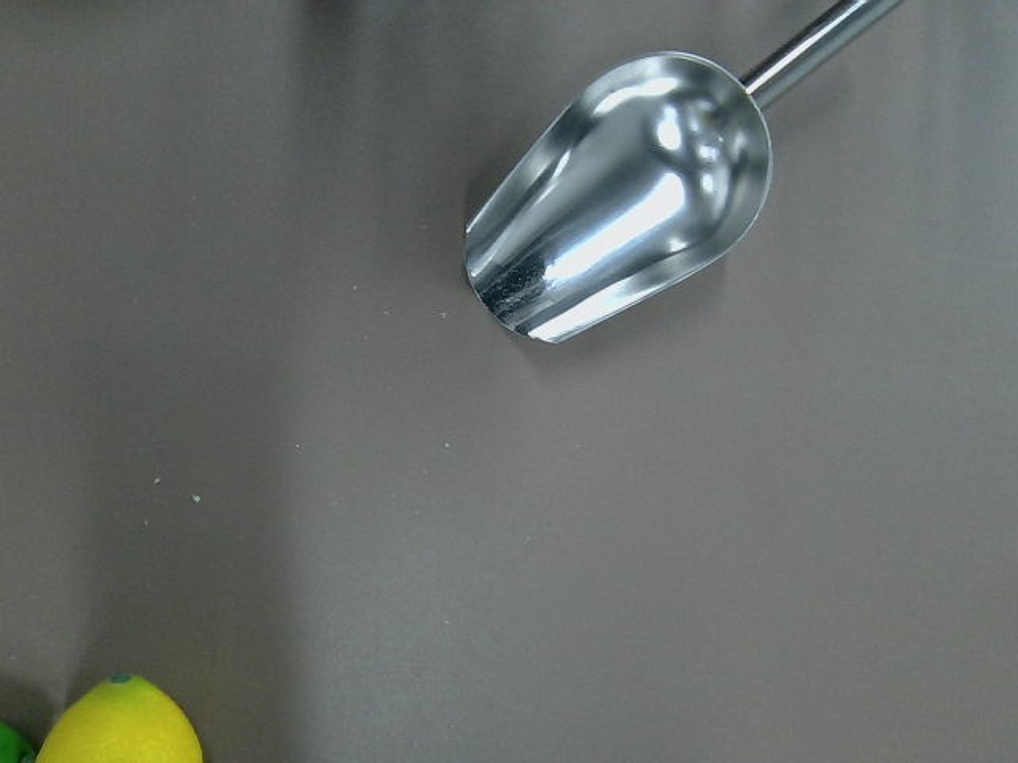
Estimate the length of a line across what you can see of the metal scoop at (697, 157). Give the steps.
Physical span ~ 9.2 cm
Edges: (610, 70), (756, 217)
Span in pixels = sqrt((756 - 610)**2 + (217 - 70)**2) = 207 px
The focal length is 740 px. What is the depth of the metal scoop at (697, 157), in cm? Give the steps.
Depth = focal length * physical span / span in pixels = 740 * 9.2 / 207 = 32.9 cm
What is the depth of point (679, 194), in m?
0.344
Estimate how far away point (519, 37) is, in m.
0.358
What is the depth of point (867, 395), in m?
0.385
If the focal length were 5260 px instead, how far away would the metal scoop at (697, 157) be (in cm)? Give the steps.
Depth = focal length * physical span / span in pixels = 5260 * 9.2 / 207 = 233.8 cm
